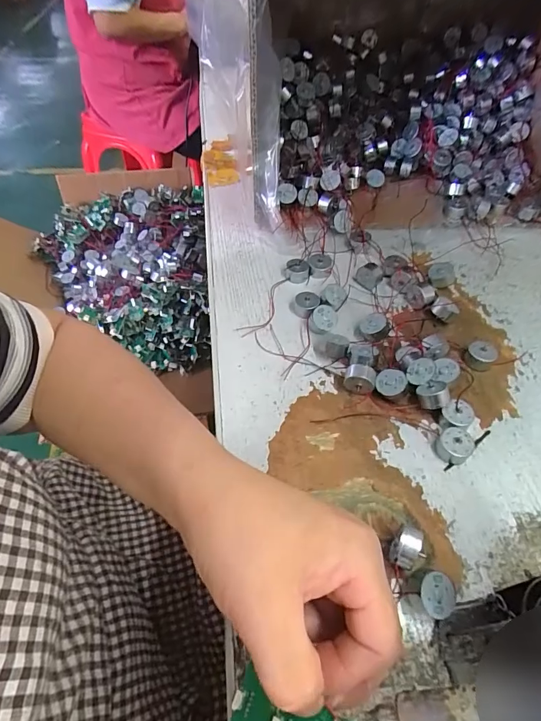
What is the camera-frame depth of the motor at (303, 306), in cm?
37.7
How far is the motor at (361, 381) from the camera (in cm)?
31.8
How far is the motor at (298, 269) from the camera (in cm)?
40.6
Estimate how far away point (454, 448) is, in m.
0.283
